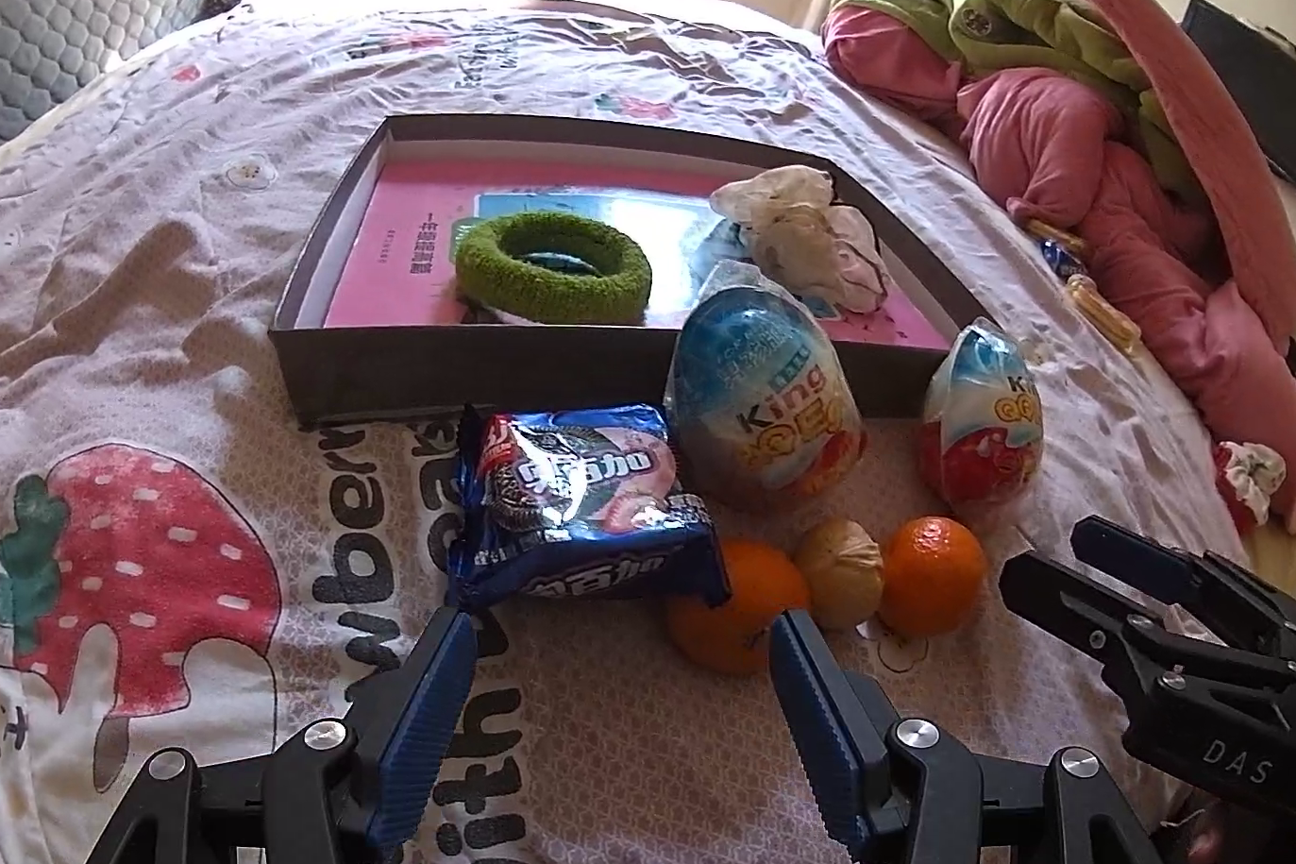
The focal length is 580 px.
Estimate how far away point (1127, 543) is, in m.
0.16
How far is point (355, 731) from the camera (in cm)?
7.2
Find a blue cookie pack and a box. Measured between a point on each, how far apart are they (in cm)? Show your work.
Blue cookie pack: at (577, 503), depth ≈ 13.5 cm
Box: at (372, 332), depth ≈ 15.4 cm
Gap in the image plane ≈ 7.8 cm
Depth gap = 15.4 - 13.5 = 1.9 cm
Distance = sqrt(gap in the image plane^2 + depth gap^2) = sqrt(7.8^2 + 1.9^2) = 8.0 cm
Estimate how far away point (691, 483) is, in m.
0.15
